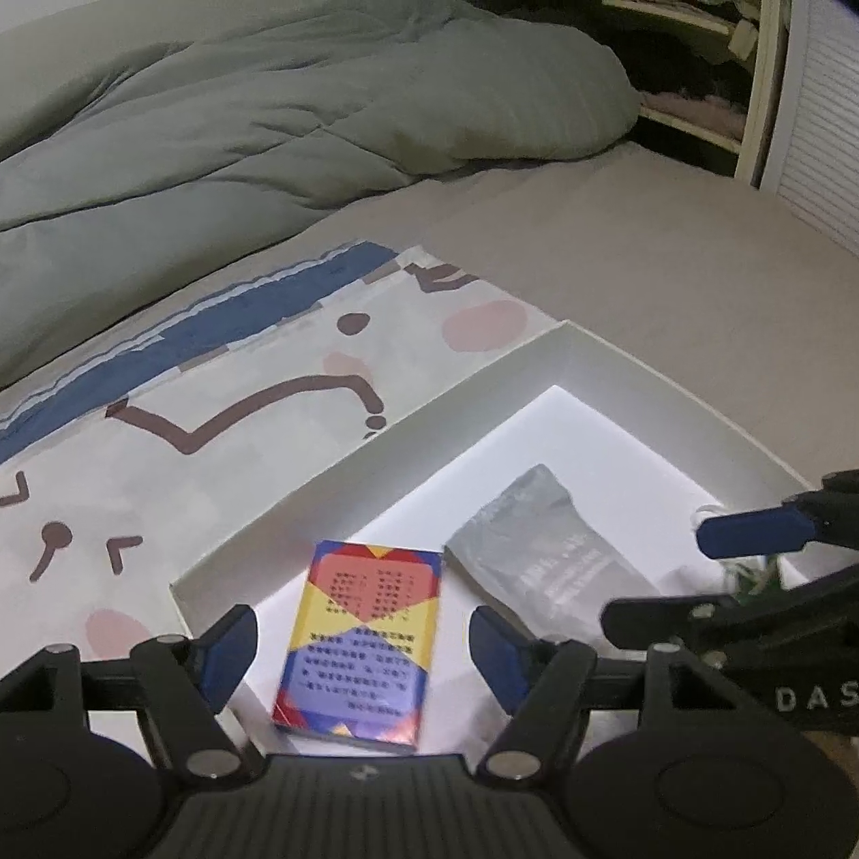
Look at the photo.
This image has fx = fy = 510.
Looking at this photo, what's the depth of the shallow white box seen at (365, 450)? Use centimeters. 23.7 cm from the camera.
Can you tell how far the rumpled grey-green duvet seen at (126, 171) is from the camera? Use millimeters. About 400 mm from the camera.
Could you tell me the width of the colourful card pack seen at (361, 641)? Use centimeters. About 6.0 cm across.
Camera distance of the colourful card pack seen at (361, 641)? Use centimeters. 20.8 cm from the camera.
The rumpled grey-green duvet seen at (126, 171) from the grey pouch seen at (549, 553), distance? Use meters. About 0.517 m, straight-line.
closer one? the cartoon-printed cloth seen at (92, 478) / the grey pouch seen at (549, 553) The grey pouch is nearer.
